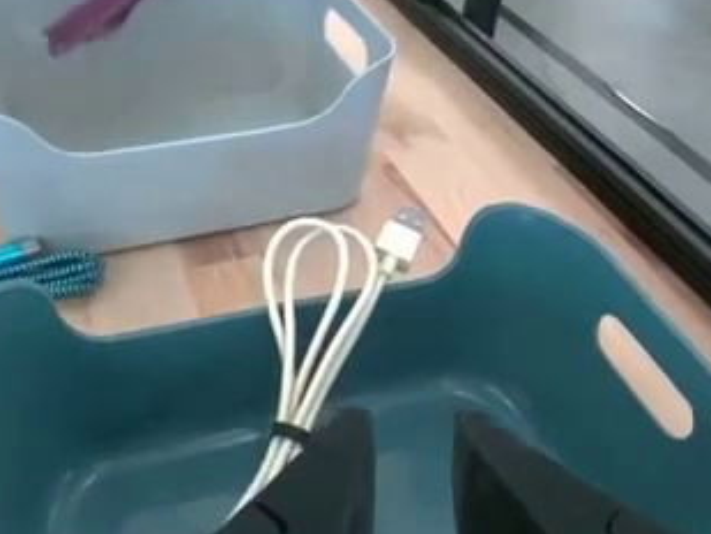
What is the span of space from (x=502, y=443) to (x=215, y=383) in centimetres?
18.0

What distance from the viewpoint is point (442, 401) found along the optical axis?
0.291m

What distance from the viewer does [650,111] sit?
232.6 cm

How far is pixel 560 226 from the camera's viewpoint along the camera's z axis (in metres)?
0.255

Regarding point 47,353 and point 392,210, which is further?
point 392,210

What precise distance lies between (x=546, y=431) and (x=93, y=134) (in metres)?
0.292

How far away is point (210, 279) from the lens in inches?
13.27

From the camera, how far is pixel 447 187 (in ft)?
1.334

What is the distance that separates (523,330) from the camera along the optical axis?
27.5 cm

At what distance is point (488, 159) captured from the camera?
432 mm

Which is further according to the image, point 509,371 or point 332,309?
point 509,371

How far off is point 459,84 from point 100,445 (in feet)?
1.121

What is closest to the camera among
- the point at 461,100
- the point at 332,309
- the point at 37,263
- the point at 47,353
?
the point at 47,353

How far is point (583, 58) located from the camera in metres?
2.560

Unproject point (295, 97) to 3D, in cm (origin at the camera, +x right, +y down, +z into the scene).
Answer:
(-3.5, -9.7, 43.8)

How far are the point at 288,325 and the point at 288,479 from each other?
0.168m

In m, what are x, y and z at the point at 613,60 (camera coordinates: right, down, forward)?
(0.866, -0.689, 2.565)

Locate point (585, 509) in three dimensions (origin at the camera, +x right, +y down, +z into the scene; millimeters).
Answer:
(23, 24, 72)

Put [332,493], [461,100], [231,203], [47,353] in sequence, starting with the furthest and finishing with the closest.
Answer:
[461,100] → [231,203] → [47,353] → [332,493]

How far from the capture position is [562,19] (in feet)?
9.148

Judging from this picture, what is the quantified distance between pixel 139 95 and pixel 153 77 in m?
0.013

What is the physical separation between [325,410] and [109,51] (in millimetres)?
241

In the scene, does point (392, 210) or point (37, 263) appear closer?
point (37, 263)
